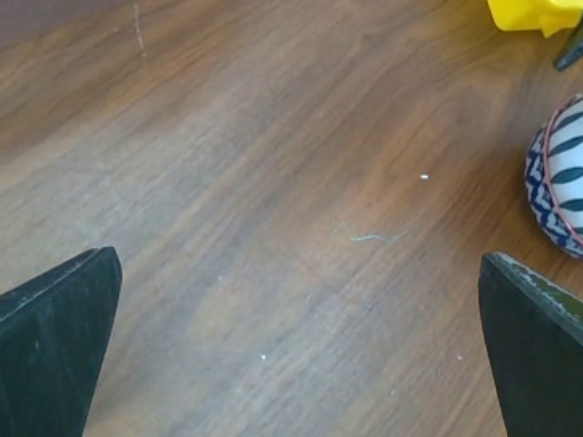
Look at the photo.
1. Guess how far the surface at (467, 55) is from the lens.
Options: 27.8 cm | 43.0 cm
43.0 cm
2. Is the surface at (174, 399) less than 20 cm from the camera?
Options: Yes | No
No
3. What's the range from the camera to the surface at (137, 363)?
Options: 31.5 cm | 55.2 cm
31.5 cm
4. Give the depth of the surface at (359, 329) relative to the camera.
Options: 35.8 cm | 54.6 cm | 83.3 cm
35.8 cm
